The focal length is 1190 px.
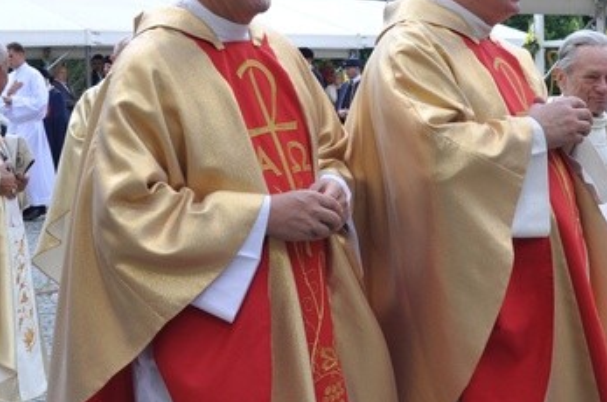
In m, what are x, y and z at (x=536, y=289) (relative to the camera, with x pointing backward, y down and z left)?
(-3.36, 0.25, -0.66)

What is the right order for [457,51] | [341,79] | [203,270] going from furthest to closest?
[341,79]
[457,51]
[203,270]

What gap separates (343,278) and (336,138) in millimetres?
508

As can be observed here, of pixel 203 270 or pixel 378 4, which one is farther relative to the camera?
pixel 378 4

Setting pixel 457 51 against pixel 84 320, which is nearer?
pixel 84 320

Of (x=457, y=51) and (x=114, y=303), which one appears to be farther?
(x=457, y=51)

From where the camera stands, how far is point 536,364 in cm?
334

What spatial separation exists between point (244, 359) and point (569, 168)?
4.37ft

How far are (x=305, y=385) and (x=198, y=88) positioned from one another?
0.77 m

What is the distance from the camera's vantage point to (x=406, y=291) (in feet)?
11.2

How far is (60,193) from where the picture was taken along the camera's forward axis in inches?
261

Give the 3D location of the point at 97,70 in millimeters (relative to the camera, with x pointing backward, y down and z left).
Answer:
(-18457, -2016, 3186)

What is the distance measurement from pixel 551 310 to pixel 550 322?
35mm

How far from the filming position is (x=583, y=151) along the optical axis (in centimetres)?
363

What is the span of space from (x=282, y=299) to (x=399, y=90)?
77cm

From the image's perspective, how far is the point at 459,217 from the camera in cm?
326

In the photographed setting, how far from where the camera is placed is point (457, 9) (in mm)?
3557

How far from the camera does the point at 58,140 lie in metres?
16.7

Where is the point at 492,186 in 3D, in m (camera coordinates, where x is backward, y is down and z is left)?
(-3.24, -0.04, -0.52)

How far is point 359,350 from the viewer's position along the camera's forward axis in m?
3.19

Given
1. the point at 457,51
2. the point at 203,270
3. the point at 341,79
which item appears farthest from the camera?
the point at 341,79

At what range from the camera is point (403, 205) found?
3353mm

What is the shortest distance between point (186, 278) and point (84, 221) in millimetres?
326
